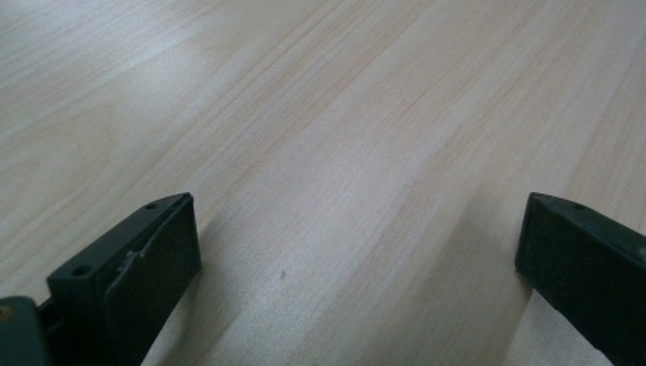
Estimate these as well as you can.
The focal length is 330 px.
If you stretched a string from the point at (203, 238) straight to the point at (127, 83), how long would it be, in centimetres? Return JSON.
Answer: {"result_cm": 7.9}
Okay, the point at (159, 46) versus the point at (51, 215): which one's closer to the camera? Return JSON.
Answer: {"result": "point at (51, 215)"}
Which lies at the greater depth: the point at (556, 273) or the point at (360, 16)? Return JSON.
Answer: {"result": "point at (360, 16)"}
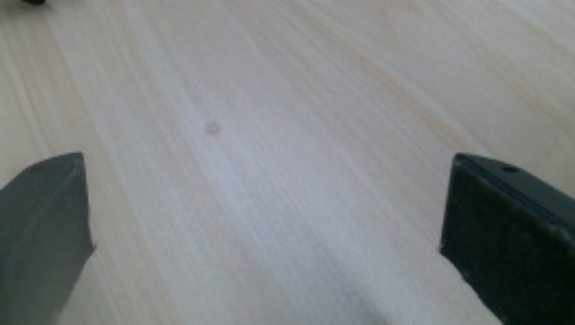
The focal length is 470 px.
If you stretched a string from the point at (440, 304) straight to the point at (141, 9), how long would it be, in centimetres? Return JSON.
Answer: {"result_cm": 19.1}
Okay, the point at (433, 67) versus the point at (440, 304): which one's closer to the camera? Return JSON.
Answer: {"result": "point at (440, 304)"}
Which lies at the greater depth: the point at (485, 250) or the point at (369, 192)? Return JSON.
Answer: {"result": "point at (369, 192)"}
